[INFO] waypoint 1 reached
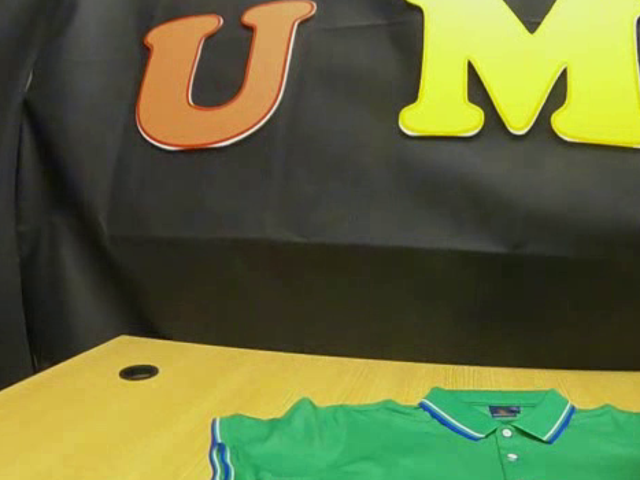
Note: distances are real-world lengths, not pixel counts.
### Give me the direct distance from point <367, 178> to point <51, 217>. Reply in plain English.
I get 57.8 centimetres.

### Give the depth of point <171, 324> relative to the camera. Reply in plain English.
Looks like 64.9 centimetres.

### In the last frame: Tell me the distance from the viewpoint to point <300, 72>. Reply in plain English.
I'd estimate 59.4 centimetres.

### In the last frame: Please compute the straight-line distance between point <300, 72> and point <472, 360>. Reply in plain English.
Straight line: 51.2 centimetres.

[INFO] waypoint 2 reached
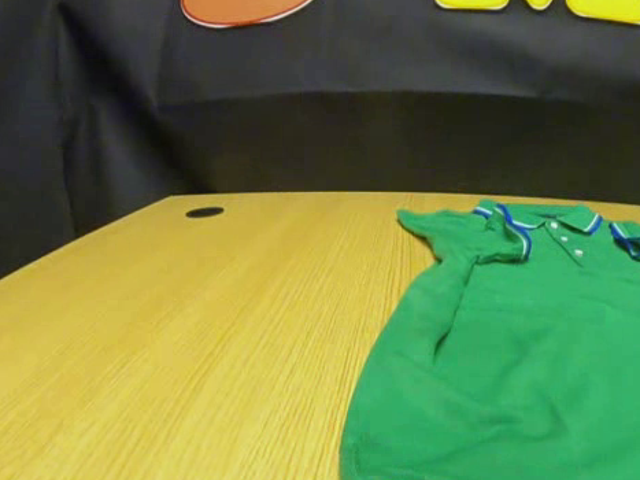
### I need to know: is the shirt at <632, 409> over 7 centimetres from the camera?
yes

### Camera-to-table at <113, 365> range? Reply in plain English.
26.1 centimetres or so.

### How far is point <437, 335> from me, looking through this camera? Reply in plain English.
That's 25.9 centimetres.

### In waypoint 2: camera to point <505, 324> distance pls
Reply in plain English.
Estimated at 27.0 centimetres.

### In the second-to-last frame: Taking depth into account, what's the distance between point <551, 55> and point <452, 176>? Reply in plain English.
Around 23.9 centimetres.

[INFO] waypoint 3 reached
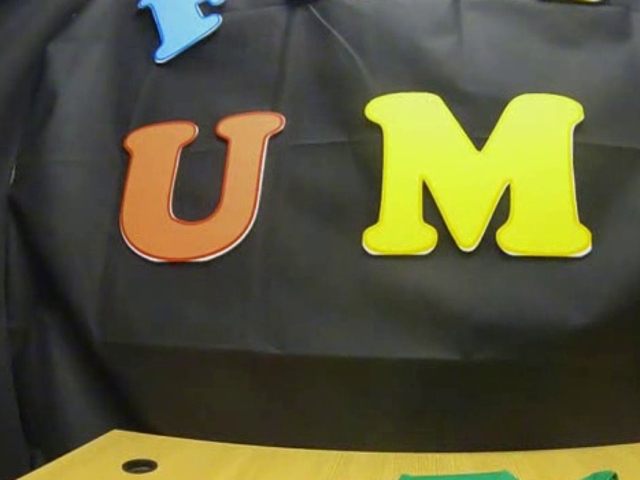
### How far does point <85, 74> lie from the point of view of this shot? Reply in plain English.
About 75.6 centimetres from the camera.

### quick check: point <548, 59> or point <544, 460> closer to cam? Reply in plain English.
Point <544, 460>, I think.

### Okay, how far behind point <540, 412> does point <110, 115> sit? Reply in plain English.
21.2 centimetres.

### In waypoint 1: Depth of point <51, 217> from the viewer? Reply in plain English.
About 70.7 centimetres.

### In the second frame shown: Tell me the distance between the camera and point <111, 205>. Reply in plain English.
73.1 centimetres from the camera.

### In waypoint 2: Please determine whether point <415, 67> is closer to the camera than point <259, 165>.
yes

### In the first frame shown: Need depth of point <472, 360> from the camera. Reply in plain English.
52.6 centimetres from the camera.

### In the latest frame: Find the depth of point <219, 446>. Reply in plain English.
Close to 61.1 centimetres.

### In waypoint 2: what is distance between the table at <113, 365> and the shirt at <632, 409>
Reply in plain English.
Estimated: 31.7 centimetres.

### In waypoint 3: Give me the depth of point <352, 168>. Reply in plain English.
The depth is 66.5 centimetres.

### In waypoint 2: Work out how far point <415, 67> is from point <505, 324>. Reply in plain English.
About 46.5 centimetres apart.

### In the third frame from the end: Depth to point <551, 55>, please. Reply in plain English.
It's 47.9 centimetres away.

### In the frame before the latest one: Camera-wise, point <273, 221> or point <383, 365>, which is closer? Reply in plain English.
Point <383, 365> is in front.

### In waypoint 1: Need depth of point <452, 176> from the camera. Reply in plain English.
That's 52.4 centimetres.

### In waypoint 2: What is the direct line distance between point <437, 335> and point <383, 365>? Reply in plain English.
I get 5.0 centimetres.

